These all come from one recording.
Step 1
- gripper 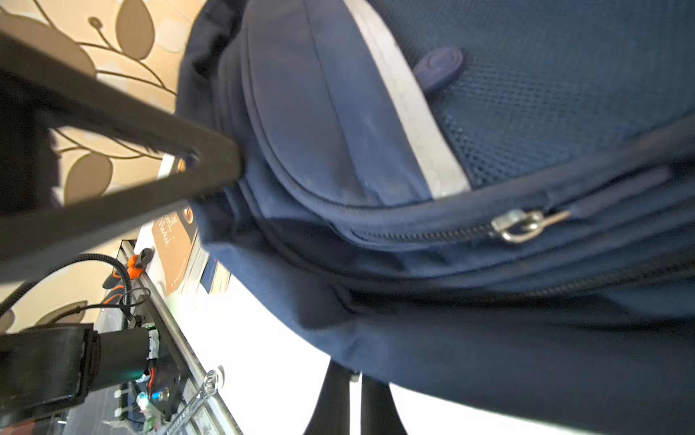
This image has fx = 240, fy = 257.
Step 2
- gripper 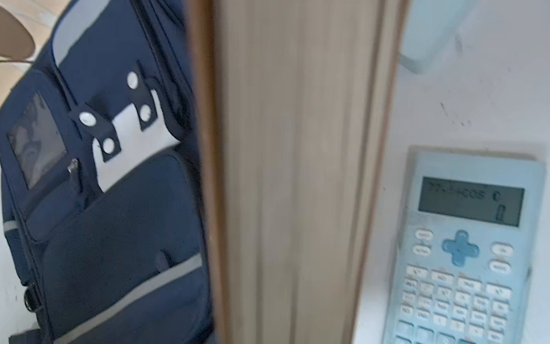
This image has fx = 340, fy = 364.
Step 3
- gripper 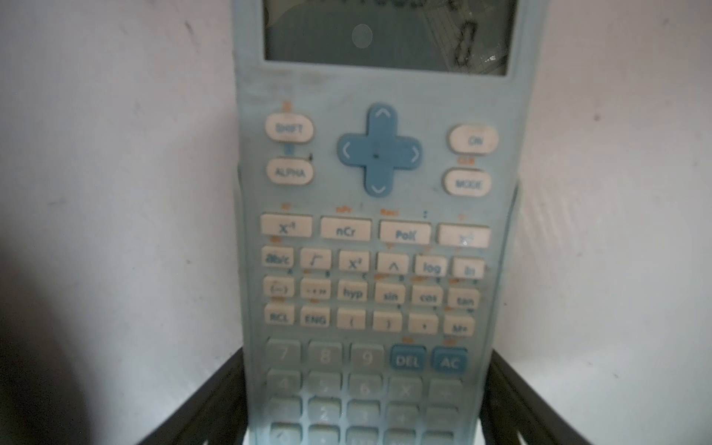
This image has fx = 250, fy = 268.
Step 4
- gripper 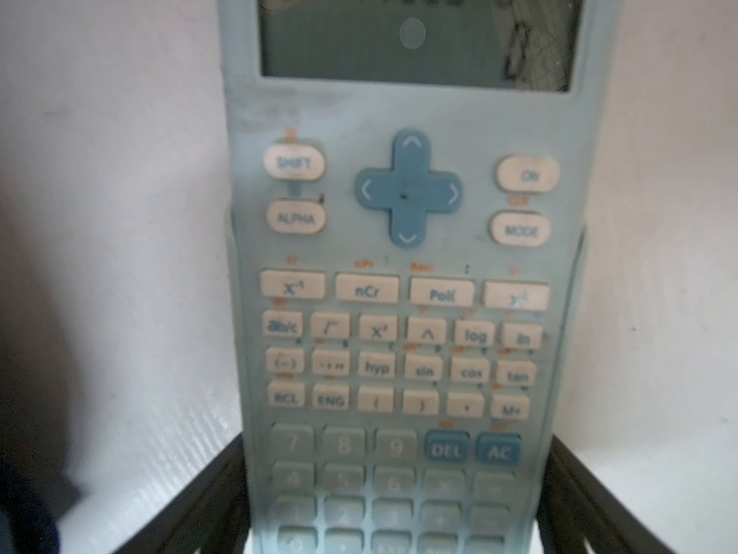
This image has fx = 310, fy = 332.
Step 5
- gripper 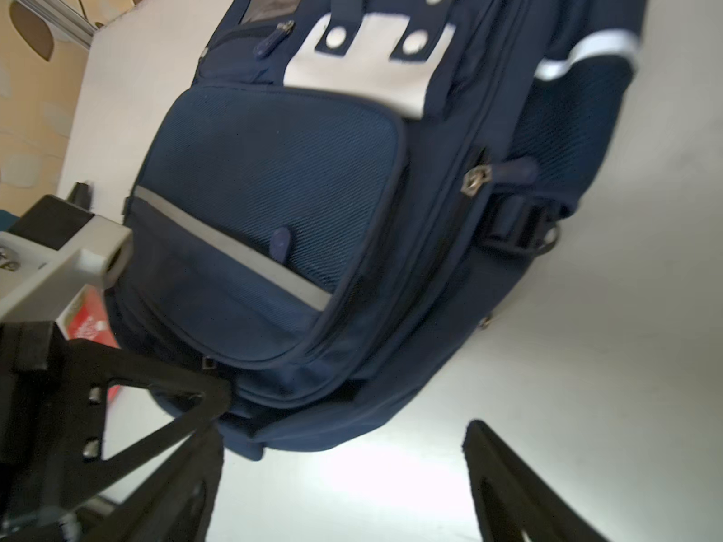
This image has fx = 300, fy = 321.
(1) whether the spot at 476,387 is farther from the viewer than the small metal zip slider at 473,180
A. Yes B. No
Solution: A.
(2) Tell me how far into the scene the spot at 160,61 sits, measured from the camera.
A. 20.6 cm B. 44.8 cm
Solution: B.
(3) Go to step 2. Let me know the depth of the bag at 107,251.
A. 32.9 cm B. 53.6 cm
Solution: A.
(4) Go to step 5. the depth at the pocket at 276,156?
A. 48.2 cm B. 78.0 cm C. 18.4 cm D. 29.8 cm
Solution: C.
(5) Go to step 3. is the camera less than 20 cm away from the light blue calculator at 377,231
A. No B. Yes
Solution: B.
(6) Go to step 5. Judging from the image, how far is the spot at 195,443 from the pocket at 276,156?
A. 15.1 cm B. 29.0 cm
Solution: A.
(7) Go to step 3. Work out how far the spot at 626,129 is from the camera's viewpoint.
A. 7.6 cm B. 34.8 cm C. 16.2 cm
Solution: A.
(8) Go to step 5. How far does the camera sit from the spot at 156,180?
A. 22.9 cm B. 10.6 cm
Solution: A.
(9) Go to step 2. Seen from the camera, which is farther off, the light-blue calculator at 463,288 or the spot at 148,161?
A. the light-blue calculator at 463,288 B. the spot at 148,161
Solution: B.
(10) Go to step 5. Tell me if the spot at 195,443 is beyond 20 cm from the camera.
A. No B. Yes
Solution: A.
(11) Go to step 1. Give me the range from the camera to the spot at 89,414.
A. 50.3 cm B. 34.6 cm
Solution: B.
